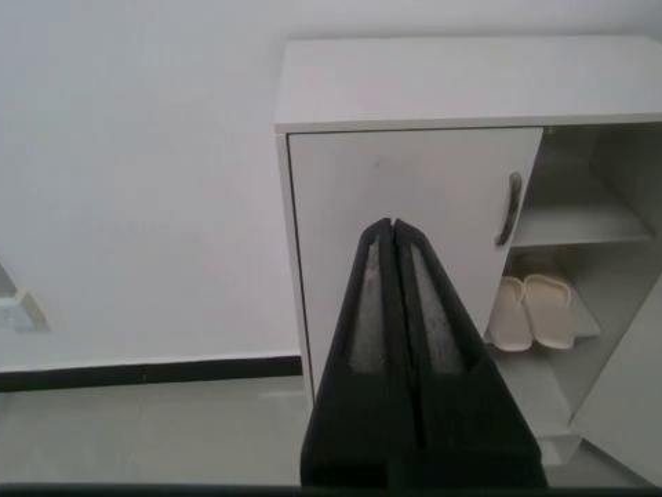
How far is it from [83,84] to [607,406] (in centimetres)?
98.3

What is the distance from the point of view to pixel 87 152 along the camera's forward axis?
73.6 centimetres

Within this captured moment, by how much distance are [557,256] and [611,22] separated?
0.435m

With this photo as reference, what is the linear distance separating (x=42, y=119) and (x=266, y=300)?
0.496m

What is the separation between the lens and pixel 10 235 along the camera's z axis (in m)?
0.833

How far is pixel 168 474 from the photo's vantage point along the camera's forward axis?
0.968 metres

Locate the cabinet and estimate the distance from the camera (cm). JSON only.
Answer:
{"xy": [385, 164], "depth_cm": 43.7}

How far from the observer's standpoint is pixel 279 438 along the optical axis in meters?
1.008

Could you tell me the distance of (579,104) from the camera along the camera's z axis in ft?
1.443

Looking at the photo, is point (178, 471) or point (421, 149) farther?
point (178, 471)

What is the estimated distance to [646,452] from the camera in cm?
74.9

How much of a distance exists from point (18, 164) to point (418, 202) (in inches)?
25.72

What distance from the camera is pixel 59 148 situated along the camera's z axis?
732 millimetres

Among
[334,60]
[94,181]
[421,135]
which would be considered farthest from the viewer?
[94,181]

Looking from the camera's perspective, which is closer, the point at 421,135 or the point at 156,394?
the point at 421,135

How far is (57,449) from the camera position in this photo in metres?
1.017

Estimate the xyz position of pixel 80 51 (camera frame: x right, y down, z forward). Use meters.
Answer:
(-0.342, -0.269, 0.643)

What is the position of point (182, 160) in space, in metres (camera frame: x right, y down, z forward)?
(-0.238, -0.141, 0.749)
